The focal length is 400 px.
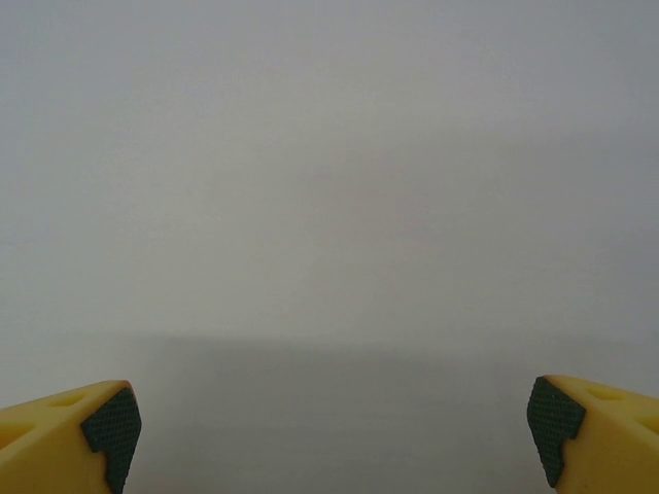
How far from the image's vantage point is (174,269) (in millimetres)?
138

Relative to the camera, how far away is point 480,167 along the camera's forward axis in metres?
0.157

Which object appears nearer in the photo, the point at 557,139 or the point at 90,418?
the point at 90,418

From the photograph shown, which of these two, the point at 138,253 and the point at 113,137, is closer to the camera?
the point at 138,253

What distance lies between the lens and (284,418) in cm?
11.2

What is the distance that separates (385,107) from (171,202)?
0.099m

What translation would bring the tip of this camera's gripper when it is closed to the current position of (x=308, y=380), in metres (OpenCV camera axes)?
(-0.008, 0.003, 0.023)

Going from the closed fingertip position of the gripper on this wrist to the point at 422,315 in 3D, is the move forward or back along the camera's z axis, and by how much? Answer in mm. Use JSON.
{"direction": "forward", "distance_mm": 32}

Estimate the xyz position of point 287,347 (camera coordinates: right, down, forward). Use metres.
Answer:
(-0.013, 0.031, 0.122)

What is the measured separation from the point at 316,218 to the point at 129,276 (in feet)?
0.222

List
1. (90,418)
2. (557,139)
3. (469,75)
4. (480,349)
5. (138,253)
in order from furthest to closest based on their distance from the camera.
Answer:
1. (469,75)
2. (557,139)
3. (138,253)
4. (480,349)
5. (90,418)

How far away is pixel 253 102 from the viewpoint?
0.595ft

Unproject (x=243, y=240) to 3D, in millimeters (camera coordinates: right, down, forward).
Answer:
(-31, -2, 143)

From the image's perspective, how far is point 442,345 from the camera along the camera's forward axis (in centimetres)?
12.1

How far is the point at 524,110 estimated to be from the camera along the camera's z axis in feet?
0.568

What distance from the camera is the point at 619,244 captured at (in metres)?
0.137

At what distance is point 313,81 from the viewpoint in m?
0.188

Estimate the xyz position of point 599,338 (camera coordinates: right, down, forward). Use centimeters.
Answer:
(8.1, 2.8, 12.0)

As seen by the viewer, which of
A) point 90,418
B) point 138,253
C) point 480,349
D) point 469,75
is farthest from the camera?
point 469,75

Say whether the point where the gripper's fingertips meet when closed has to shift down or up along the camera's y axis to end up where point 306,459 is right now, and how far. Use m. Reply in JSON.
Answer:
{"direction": "down", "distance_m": 0.021}

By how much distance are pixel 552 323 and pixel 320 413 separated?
0.076 meters

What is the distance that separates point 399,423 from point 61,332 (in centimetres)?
10.8

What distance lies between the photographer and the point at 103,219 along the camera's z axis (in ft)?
0.492

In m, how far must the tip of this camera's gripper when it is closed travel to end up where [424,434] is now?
0.032

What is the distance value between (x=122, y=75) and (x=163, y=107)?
3.6 centimetres

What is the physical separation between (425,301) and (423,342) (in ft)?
0.045

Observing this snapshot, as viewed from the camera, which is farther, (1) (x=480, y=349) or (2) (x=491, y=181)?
(2) (x=491, y=181)
